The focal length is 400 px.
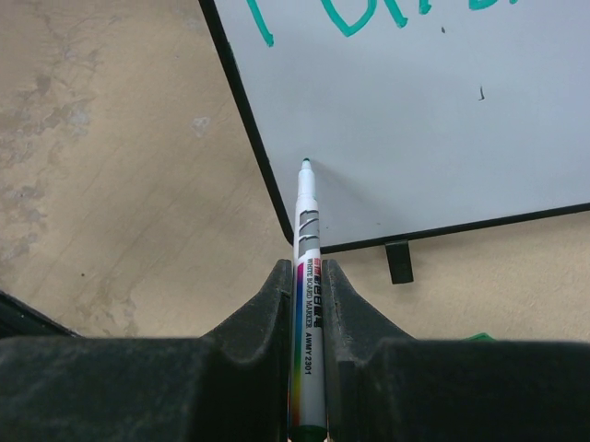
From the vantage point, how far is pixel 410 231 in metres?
0.232

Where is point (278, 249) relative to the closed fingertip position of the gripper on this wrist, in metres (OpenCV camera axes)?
(-0.016, 0.002, 0.129)

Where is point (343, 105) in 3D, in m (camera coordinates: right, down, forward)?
(0.023, -0.054, 0.187)

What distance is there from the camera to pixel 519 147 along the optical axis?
7.64 inches

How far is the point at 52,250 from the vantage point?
316mm

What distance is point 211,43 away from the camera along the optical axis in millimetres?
323

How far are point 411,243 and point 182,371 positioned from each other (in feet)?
0.794

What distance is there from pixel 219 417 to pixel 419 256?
0.233 meters

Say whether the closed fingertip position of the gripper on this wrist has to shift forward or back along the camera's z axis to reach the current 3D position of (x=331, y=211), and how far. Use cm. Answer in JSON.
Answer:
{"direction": "forward", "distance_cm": 7.8}

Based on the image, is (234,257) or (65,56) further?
(65,56)

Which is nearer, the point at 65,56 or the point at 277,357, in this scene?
the point at 277,357

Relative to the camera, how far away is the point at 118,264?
0.302 meters

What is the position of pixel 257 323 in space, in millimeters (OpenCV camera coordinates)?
(-8, 22, 87)

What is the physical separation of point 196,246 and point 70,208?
0.113 metres

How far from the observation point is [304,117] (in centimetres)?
19.2

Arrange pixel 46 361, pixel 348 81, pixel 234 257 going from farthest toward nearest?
1. pixel 234 257
2. pixel 348 81
3. pixel 46 361

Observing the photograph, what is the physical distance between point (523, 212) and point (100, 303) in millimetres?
290

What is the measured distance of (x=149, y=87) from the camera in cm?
32.7

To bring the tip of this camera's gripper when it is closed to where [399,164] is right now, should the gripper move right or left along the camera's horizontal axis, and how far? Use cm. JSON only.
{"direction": "right", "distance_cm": 4.9}

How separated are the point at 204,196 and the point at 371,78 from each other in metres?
0.163

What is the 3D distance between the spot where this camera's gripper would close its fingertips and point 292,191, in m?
0.079

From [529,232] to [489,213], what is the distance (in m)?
0.047

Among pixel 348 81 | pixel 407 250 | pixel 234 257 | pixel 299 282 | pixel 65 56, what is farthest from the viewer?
pixel 65 56

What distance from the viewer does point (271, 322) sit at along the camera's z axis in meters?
0.088

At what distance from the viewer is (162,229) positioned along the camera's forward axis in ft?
0.983

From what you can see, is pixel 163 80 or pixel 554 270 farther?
pixel 163 80

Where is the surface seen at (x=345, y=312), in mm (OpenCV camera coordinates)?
(12, 22, 94)
